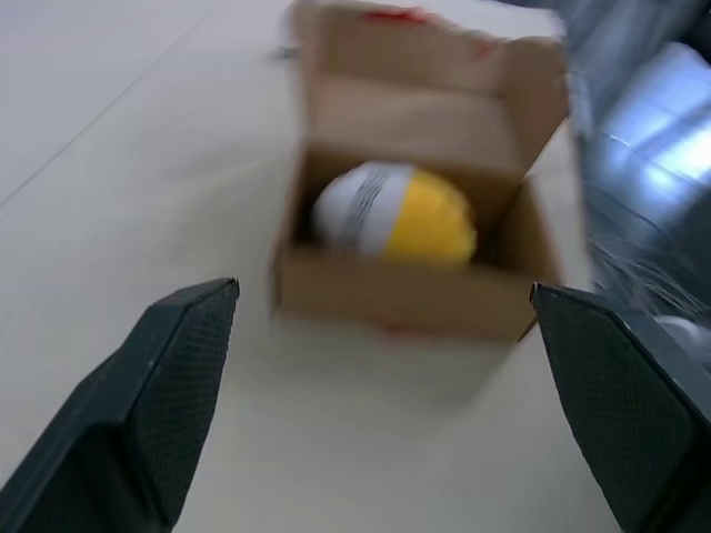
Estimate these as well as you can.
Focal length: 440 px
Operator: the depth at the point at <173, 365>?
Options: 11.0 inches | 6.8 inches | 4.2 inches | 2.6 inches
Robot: 2.6 inches
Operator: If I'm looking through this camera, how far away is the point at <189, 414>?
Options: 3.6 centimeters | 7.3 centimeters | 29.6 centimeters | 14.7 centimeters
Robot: 7.3 centimeters
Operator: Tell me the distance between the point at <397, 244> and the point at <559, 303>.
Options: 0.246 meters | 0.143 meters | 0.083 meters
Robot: 0.143 meters
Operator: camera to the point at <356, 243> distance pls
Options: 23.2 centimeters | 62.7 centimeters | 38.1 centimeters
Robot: 23.2 centimeters
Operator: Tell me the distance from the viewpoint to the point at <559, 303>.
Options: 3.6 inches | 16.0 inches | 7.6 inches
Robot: 3.6 inches
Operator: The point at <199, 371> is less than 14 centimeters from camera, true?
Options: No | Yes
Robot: Yes
